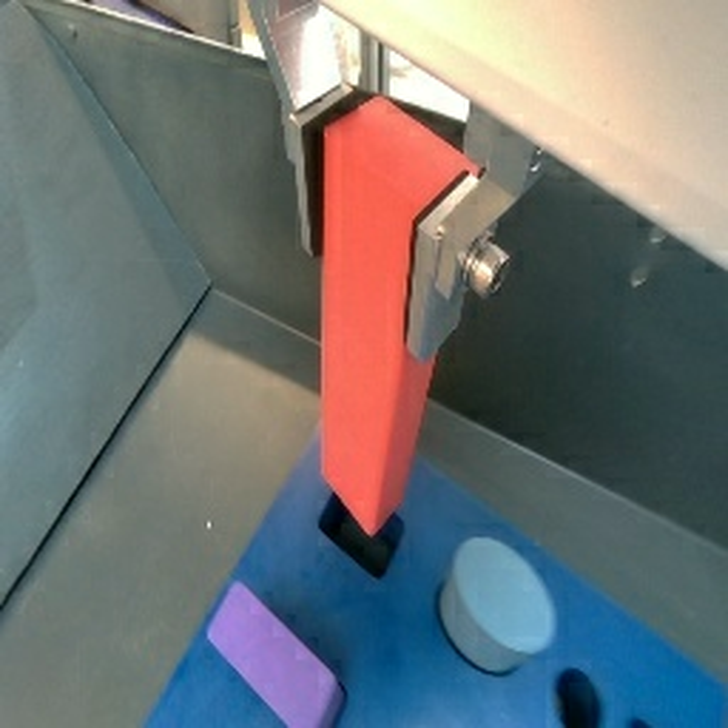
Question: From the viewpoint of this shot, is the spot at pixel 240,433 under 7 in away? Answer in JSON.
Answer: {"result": false}

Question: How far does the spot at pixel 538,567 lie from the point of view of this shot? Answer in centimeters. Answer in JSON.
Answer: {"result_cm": 23.4}

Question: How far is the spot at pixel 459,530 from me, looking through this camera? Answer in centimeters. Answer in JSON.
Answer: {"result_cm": 24.4}

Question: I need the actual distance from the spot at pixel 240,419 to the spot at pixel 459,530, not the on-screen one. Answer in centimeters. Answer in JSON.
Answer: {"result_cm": 17.3}

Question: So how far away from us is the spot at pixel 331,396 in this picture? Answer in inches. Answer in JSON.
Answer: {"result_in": 7.2}

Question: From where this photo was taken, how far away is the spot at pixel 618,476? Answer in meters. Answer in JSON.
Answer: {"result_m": 0.293}

